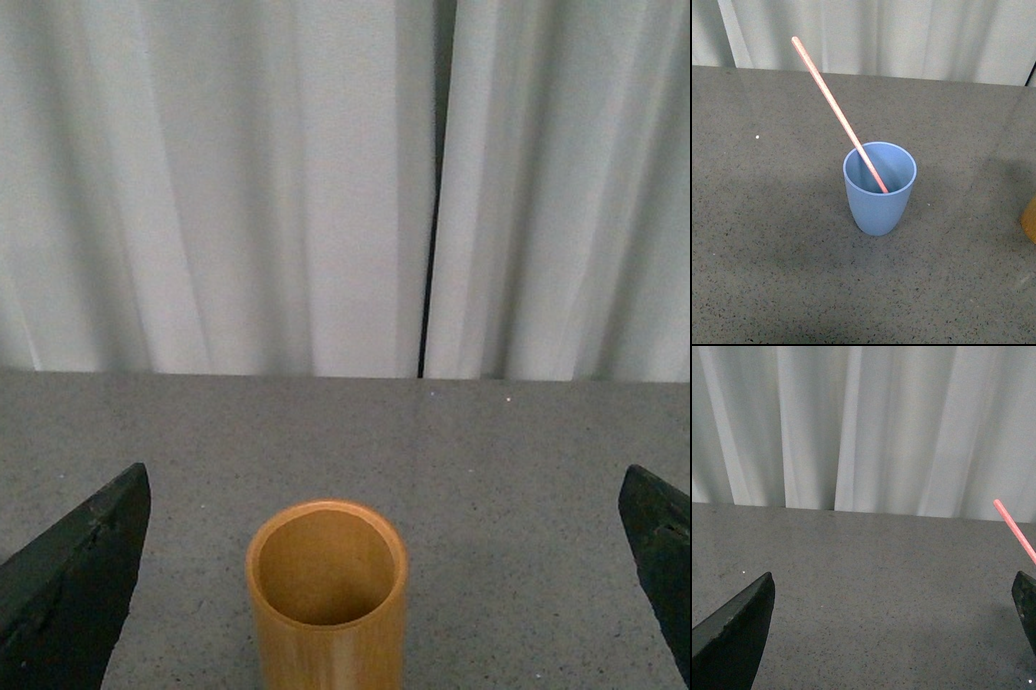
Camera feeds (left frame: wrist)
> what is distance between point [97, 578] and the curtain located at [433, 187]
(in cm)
54.2cm.
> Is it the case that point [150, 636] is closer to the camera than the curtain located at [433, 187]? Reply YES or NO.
YES.
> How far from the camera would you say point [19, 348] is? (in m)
0.701m.
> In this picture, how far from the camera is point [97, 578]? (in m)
0.080m.
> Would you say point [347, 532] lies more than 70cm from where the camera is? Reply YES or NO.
NO.
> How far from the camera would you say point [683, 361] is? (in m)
0.650m.
